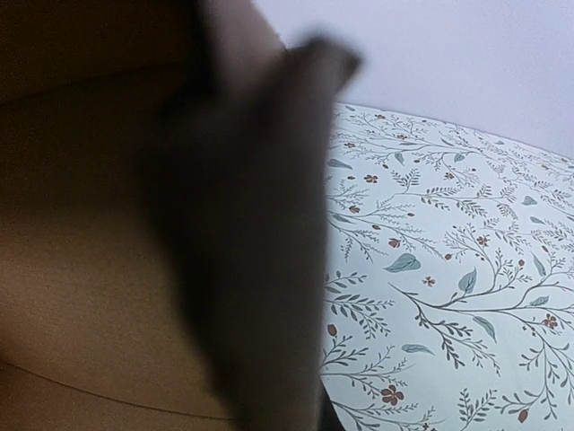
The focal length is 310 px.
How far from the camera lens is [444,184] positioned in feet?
1.09

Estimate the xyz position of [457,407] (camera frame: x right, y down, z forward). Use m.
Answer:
(0.110, 0.125, 0.150)

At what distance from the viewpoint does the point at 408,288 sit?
8.92 inches

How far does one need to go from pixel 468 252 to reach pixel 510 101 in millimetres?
351

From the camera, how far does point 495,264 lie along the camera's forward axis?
0.24 m

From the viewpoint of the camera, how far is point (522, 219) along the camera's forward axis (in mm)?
283

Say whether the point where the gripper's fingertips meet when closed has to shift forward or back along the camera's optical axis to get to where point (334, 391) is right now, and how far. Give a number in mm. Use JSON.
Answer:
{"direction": "back", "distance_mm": 22}

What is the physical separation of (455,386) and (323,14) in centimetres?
53.0

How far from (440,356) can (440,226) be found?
0.14 m

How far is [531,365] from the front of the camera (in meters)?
0.16

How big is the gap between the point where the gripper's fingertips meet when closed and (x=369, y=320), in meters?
0.13

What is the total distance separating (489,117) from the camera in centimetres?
44.0

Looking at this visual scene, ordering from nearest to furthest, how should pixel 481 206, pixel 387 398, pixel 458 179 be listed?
pixel 387 398 < pixel 481 206 < pixel 458 179

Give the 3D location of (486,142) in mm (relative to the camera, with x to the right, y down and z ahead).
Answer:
(329, -118, 425)

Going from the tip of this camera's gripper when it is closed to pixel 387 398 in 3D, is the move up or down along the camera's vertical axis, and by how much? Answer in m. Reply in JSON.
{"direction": "down", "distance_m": 0.063}

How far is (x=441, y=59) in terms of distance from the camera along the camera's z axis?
1.366ft

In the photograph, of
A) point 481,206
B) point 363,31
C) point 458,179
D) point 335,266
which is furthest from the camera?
point 363,31

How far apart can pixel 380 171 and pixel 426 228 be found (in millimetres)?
104

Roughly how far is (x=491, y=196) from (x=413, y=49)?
0.898 ft

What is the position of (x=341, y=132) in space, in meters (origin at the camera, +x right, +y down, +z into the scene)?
(0.077, -0.118, 0.431)

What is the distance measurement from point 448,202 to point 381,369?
0.21 m

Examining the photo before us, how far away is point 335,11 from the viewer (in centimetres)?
42.7

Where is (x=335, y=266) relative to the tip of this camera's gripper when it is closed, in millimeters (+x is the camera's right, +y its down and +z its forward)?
(38, -10, 154)

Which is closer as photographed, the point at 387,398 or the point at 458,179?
the point at 387,398

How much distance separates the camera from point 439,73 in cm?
43.2

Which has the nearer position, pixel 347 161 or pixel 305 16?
pixel 347 161

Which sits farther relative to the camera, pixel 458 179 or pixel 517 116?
pixel 517 116
